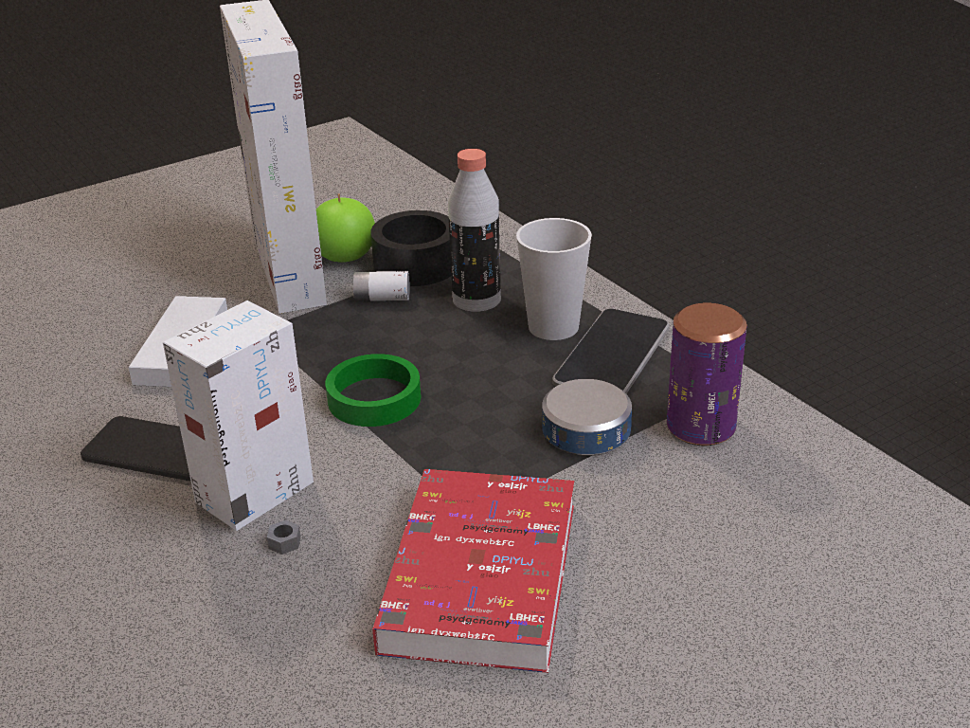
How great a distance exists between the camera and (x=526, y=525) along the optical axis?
3.341ft

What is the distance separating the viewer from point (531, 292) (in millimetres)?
1286

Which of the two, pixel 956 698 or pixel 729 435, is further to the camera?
pixel 729 435

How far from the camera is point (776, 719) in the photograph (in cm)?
87.8

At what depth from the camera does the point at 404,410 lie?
1.197 metres

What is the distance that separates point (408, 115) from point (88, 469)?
263.1cm

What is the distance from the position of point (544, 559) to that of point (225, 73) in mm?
3321

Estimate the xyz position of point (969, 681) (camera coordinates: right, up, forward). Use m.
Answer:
(0.359, -0.235, 0.903)

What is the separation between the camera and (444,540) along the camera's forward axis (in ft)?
3.299

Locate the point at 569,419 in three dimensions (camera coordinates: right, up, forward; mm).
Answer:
(79, -51, 1132)

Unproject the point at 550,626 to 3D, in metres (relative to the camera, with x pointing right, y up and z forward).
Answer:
(0.050, -0.198, 0.922)

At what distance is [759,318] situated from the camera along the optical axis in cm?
261.4

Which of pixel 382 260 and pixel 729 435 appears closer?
pixel 729 435

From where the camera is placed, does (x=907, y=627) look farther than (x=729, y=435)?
No

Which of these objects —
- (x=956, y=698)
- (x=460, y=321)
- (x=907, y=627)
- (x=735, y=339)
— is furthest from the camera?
(x=460, y=321)

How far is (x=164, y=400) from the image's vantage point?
1.239 metres

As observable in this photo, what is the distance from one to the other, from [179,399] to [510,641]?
13.79 inches

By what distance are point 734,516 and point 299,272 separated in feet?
1.855

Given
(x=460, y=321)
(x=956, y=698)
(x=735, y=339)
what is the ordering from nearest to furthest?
(x=956, y=698), (x=735, y=339), (x=460, y=321)

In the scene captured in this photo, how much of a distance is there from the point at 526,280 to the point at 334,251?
0.273 meters

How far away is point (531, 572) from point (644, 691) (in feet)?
0.429

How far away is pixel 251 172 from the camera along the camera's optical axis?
1.375 m

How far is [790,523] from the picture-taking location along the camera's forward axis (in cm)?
105.5
